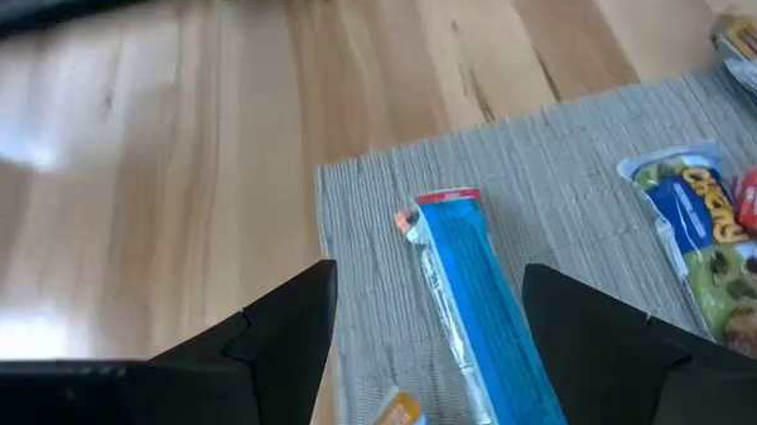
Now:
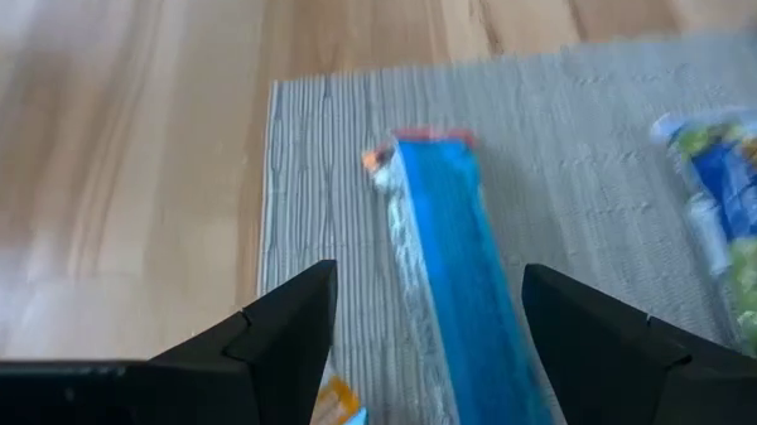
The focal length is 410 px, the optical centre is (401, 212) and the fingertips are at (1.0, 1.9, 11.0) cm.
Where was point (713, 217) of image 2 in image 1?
[671, 235]
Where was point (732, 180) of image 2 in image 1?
[681, 205]
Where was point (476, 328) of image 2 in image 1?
[499, 345]
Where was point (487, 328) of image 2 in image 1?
[507, 344]
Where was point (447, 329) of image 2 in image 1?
[477, 347]
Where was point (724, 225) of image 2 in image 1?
[679, 240]
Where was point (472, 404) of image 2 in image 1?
[506, 402]
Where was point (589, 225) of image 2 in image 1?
[581, 252]
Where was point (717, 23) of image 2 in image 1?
[663, 70]
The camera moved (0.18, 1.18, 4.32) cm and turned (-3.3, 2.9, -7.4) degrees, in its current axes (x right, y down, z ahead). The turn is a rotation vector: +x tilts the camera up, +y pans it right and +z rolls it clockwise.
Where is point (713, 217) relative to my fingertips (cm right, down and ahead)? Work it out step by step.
Match in image 1: (671, 235)
Lens distortion: small
With the camera's turn undone = (671, 235) rotated by (3.3, -2.9, 7.4) degrees = (638, 243)
Shift in x = 638 - 713 = -75 px
Pixels from centre = 638 - 401 = 237 px
Depth = (focal length × move right - pixels from centre × move ahead) / shift = (410 × 0.18 - 237 × 4.32) / (-75) = (73.8 - 1023.84) / (-75) = -950.04 / (-75) = 12.7 cm
Right of the camera = (x - centre x) × depth / focal length = (713 - 401) × 12.7 / 410 = 9.7 cm
Down from the camera = (y - centre y) × depth / focal length = (217 - 212) × 12.7 / 410 = 0.2 cm
Offset = (right, down, depth) - fingertips = (9.7, 0.2, 12.7) - (1.0, 1.9, 11.0) = (8.7, -1.7, 1.7) cm
Would the fingertips close on that exact spot? no
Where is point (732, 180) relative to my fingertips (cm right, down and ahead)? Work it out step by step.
Match in image 1: (681, 205)
Lens distortion: small
With the camera's turn undone = (681, 205) rotated by (3.3, -2.9, 7.4) degrees = (652, 216)
Shift in x = 652 - 732 = -80 px
Pixels from centre = 652 - 401 = 251 px
Depth = (focal length × move right - pixels from centre × move ahead) / shift = (410 × 0.18 - 251 × 4.32) / (-80) = (73.8 - 1084.32) / (-80) = -1010.52 / (-80) = 12.6 cm
Right of the camera = (x - centre x) × depth / focal length = (732 - 401) × 12.6 / 410 = 10.2 cm
Down from the camera = (y - centre y) × depth / focal length = (180 - 212) × 12.6 / 410 = -1.0 cm
Offset = (right, down, depth) - fingertips = (10.2, -1.0, 12.6) - (1.0, 1.9, 11.0) = (9.2, -2.9, 1.6) cm
Would the fingertips close on that exact spot? no
